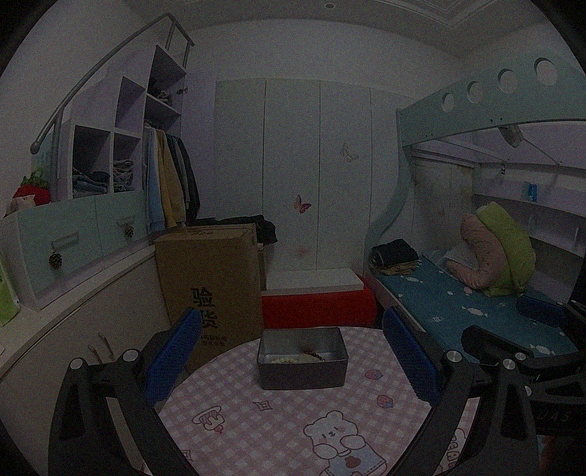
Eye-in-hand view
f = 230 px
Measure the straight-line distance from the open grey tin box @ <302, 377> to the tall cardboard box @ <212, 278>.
~723 mm
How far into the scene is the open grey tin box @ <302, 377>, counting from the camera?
~325 mm
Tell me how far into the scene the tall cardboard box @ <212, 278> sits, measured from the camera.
~943 mm
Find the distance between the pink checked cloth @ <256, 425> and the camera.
~256 mm
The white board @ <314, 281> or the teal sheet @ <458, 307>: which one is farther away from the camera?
the white board
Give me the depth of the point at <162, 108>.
~1080 mm
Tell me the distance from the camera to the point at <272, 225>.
~1494 mm
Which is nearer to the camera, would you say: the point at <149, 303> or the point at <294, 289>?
the point at <149, 303>
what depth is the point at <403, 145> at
~1486 mm
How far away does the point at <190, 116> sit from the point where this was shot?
~1314 mm
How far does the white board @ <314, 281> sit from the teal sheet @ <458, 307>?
~959 mm
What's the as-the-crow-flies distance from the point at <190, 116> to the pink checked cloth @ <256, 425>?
~1740 mm
